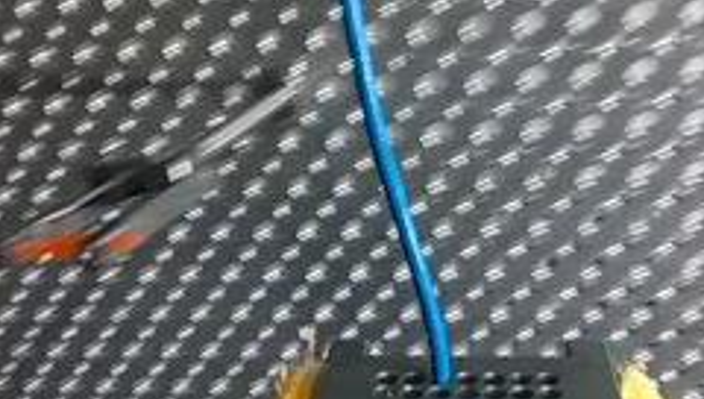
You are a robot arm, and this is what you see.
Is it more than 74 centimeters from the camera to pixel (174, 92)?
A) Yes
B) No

B)

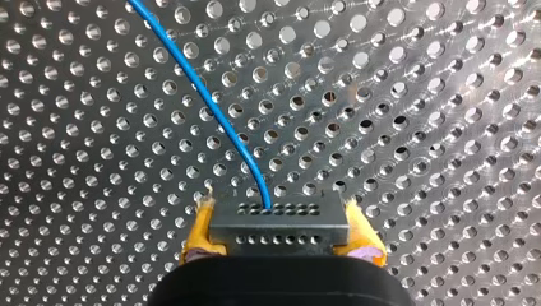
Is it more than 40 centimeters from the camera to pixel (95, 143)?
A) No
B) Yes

A)

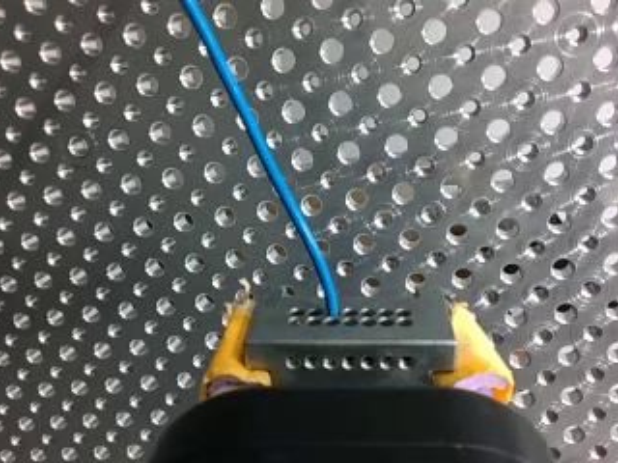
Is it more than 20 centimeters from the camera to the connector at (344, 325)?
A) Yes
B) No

B)

